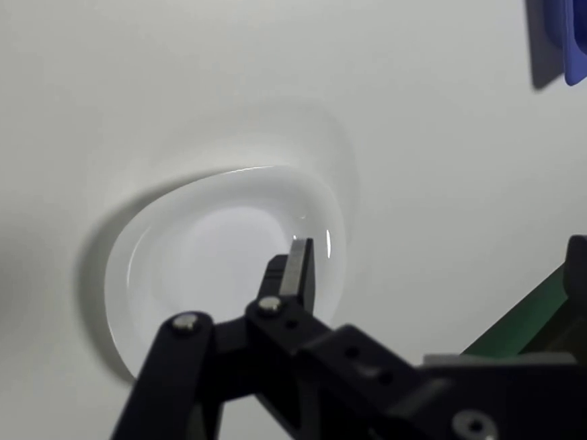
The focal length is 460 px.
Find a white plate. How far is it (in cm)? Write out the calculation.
Pixel: (196, 247)
Opposite edges: (105, 295), (343, 228)
Apparent size = sqrt((343 - 105)^2 + (295 - 228)^2) = 247 px
Real size ≈ 20.5 cm
Distance = focal length * real size / apparent size = 460 * 20.5 / 247 = 38.2 cm
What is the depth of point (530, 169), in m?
0.641
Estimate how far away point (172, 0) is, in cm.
32.5
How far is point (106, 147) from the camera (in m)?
0.334
